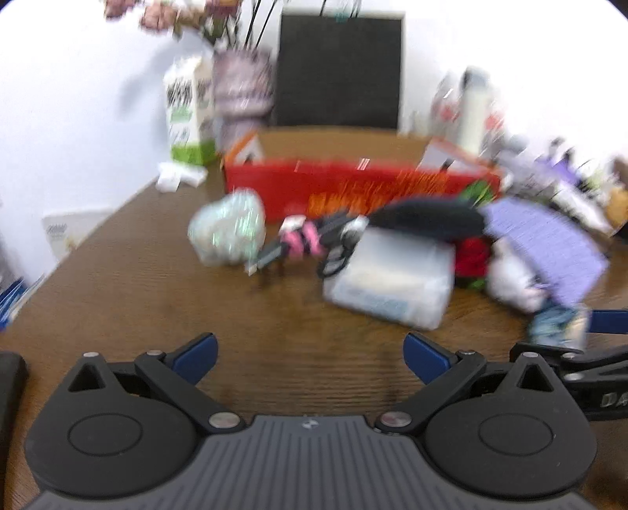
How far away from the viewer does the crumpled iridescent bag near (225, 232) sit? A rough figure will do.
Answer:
It's about 0.22m away.
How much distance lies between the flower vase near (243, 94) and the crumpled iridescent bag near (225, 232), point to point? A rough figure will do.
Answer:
Roughly 0.42m.
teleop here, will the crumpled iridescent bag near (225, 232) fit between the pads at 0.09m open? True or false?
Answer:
True.
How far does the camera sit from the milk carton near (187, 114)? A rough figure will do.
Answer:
Roughly 0.46m from the viewpoint.
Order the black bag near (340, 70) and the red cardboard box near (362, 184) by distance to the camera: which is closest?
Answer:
I'd say the red cardboard box.
